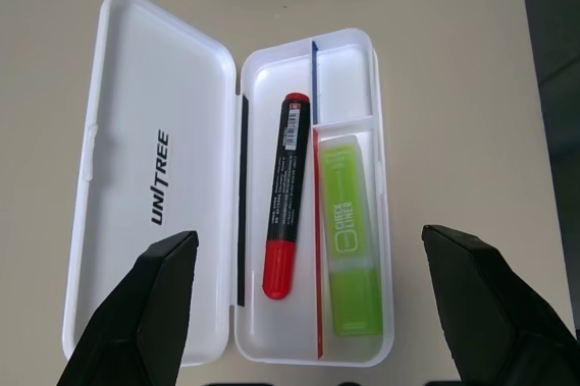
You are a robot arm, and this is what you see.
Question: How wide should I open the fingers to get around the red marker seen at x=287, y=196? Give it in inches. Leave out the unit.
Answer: 0.7

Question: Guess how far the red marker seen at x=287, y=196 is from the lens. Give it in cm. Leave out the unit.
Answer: 23.5

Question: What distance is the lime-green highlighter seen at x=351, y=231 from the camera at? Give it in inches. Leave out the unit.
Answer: 8.9

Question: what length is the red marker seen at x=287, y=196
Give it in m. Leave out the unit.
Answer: 0.125

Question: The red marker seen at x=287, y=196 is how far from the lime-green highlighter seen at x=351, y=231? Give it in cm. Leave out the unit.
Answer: 4.2

